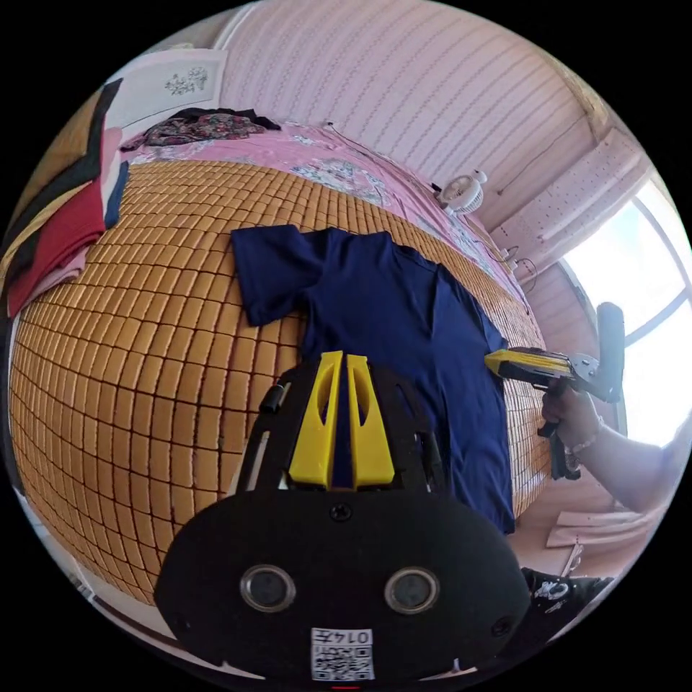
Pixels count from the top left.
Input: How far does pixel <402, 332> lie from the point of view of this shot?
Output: 16.2 in
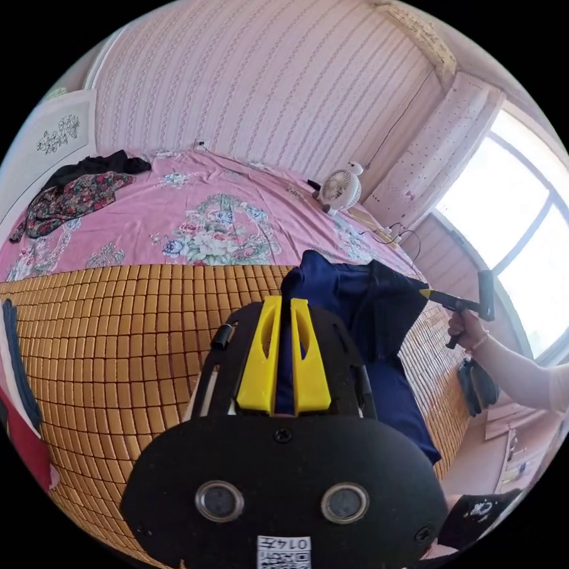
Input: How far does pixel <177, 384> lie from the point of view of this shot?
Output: 10.8 in
